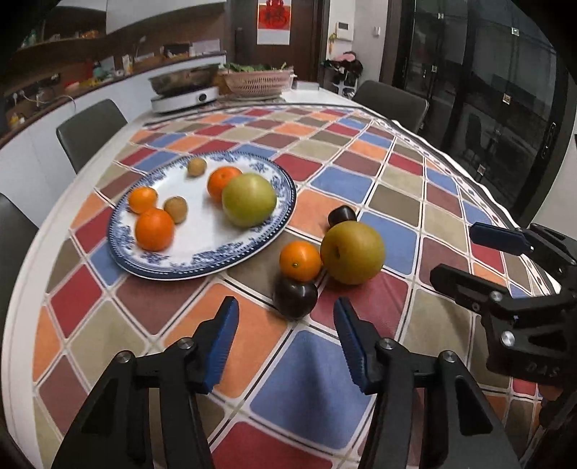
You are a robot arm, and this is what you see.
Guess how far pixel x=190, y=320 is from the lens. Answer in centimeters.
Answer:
~14.5 cm
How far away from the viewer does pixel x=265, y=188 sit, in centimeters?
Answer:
~18.6 cm
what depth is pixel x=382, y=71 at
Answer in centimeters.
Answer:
~128.4 cm
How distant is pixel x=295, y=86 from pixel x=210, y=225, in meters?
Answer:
~0.953 m
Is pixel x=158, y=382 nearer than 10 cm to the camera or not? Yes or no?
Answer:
Yes
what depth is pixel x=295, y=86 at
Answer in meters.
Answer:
~0.831 m
